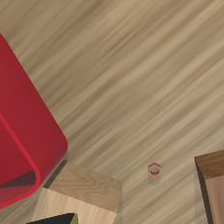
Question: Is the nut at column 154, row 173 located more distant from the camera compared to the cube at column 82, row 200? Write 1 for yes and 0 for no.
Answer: 1

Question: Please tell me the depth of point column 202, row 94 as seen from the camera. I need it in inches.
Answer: 8.1 in

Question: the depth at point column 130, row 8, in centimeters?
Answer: 20.1 cm

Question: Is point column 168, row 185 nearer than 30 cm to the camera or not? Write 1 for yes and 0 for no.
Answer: 1

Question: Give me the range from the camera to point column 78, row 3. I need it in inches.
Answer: 8.1 in

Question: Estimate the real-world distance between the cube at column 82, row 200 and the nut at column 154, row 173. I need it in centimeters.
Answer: 6.5 cm

